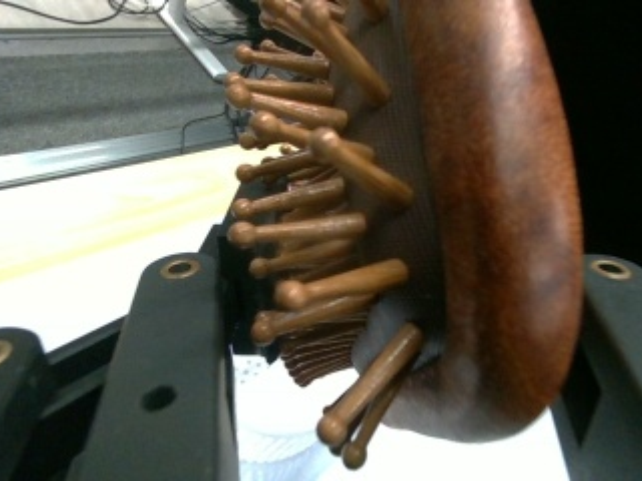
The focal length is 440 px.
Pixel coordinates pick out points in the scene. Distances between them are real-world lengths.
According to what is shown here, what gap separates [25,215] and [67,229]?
33 mm

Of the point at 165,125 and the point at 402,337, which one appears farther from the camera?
the point at 165,125

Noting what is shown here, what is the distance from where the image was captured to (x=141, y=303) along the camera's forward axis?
75 mm

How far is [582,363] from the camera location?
7.2 cm

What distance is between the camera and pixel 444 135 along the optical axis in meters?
0.06

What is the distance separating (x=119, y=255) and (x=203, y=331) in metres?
0.32

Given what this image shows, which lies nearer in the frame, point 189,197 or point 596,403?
point 596,403

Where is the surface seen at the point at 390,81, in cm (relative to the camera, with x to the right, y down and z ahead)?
(1.3, -2.9, 8.0)

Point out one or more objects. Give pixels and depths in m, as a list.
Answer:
- hairbrush [490,201]: 0.056 m

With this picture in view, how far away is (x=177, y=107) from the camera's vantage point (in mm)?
1511

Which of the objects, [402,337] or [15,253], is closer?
[402,337]

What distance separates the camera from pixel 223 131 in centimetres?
152.7

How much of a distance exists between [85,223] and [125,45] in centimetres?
150.9

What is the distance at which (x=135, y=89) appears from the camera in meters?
1.48

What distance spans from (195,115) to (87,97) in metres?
0.32

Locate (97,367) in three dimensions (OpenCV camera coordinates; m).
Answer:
(-0.040, 0.023, 0.079)

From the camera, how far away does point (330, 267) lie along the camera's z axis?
0.302 feet

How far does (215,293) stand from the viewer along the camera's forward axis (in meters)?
0.08
